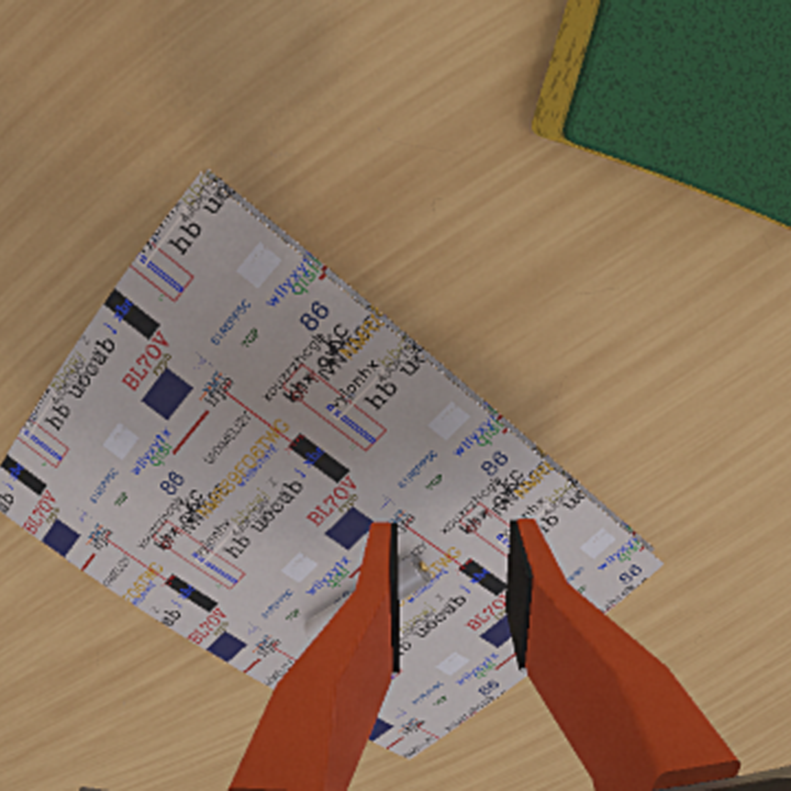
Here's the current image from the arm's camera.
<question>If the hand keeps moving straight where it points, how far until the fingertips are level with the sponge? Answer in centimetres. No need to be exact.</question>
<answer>2 cm.</answer>
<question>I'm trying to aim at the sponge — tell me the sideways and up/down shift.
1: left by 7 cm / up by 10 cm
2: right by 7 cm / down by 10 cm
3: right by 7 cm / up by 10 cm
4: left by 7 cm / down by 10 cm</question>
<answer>3</answer>
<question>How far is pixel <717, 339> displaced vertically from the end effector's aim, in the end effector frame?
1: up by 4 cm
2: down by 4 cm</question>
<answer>1</answer>
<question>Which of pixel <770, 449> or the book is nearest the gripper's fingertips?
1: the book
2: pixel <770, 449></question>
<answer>1</answer>
